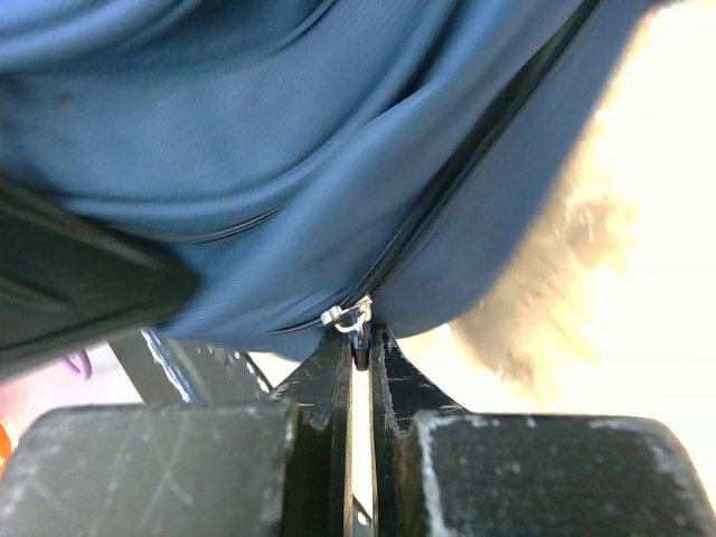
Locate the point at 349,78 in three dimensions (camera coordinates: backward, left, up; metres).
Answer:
(-0.089, 0.004, 0.040)

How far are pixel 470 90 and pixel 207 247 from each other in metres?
0.072

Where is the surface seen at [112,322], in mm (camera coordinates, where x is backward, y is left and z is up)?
(-118, 69, -13)

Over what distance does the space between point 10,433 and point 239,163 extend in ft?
1.886

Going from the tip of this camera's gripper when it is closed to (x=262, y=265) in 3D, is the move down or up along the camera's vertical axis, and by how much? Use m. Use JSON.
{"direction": "up", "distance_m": 0.020}

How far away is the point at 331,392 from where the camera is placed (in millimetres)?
84

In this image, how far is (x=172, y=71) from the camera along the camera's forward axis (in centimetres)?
9.0

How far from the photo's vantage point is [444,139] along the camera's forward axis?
0.095 m

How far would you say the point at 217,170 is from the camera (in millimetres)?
98

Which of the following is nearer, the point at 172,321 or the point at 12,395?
the point at 172,321

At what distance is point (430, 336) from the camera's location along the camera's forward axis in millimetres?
200

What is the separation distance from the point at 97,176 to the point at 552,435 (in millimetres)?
109

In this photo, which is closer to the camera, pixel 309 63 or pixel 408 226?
pixel 309 63

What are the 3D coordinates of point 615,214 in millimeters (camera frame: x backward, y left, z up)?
(-154, -88, 22)

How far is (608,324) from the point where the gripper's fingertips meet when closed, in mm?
90

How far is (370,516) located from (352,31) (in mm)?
226

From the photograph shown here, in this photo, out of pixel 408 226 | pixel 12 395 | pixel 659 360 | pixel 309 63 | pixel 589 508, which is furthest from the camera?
pixel 12 395

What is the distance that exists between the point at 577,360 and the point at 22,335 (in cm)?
17.6

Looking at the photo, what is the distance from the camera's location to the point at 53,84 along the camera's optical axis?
0.294 ft

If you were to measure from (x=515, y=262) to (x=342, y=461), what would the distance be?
13.4 centimetres

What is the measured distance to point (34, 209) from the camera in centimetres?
10.8

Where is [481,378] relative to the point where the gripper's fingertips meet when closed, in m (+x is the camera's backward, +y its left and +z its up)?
(-0.040, -0.051, -0.027)

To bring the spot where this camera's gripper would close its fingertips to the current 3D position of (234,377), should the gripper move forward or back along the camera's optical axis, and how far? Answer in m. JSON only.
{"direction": "forward", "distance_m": 0.125}

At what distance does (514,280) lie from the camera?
0.578 feet

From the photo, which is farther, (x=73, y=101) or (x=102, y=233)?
(x=102, y=233)

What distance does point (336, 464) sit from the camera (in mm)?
56

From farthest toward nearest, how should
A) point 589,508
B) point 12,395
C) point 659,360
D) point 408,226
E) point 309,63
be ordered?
point 12,395
point 659,360
point 408,226
point 309,63
point 589,508
